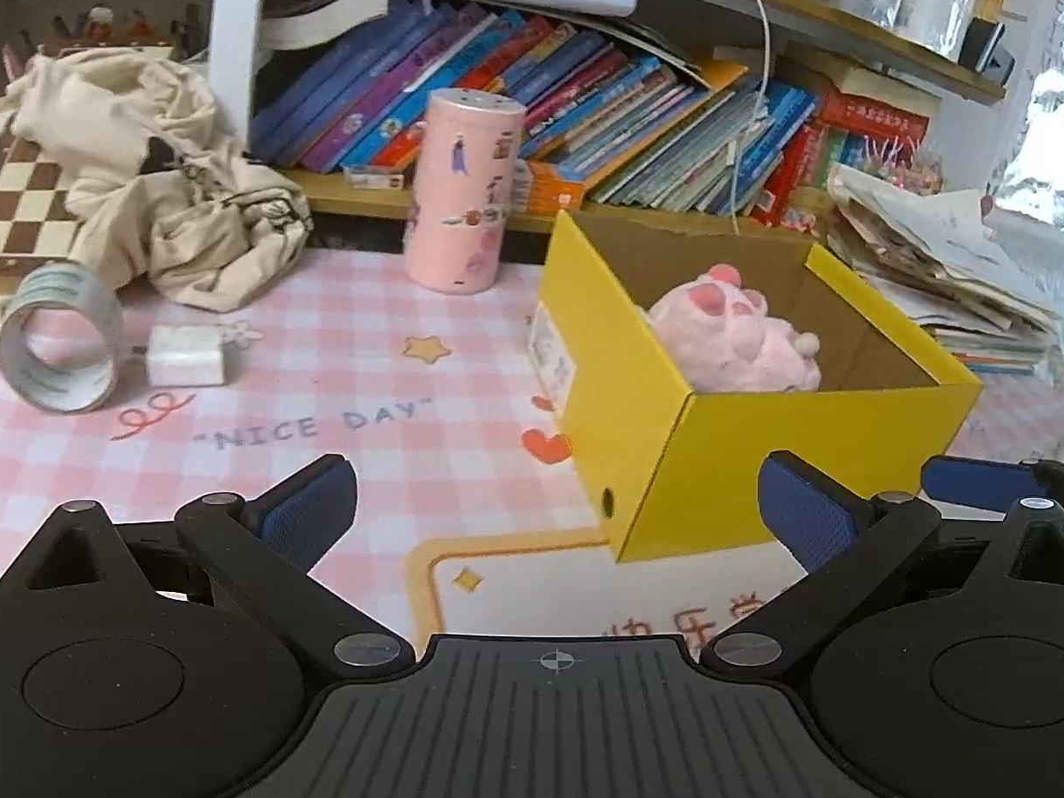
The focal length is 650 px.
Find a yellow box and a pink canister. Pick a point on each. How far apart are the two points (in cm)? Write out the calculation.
Yellow box: at (741, 459), depth ≈ 31.2 cm
Pink canister: at (462, 193), depth ≈ 51.0 cm
Difference across the image ≈ 23.7 cm
Depth difference = 51.0 - 31.2 = 19.8 cm
Straight-line distance = sqrt(difference across the image^2 + depth difference^2) = sqrt(23.7^2 + 19.8^2) = 30.9 cm
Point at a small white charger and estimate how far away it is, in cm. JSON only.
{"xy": [186, 355], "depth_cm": 35.7}
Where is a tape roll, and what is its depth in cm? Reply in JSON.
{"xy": [60, 338], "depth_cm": 36.3}
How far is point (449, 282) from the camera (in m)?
0.546
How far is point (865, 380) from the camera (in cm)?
46.2
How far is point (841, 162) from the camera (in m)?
0.786
